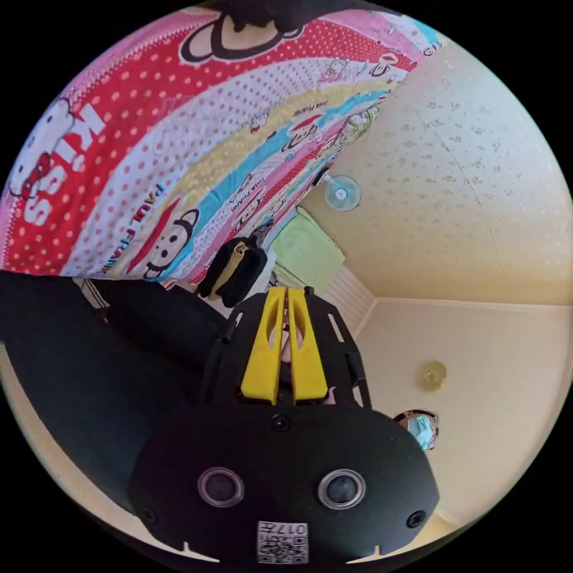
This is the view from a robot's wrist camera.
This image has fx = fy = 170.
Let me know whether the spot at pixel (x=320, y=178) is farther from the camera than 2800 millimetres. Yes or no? No
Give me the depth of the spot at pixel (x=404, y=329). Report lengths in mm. Roughly 2508 millimetres from the viewpoint.
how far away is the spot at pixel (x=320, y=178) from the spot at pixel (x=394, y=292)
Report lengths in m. ~2.560 metres
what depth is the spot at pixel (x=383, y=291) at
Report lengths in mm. About 3187 millimetres from the camera.
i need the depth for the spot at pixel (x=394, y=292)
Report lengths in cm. 292.8 centimetres from the camera.
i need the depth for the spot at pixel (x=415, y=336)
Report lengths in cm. That's 223.6 centimetres.
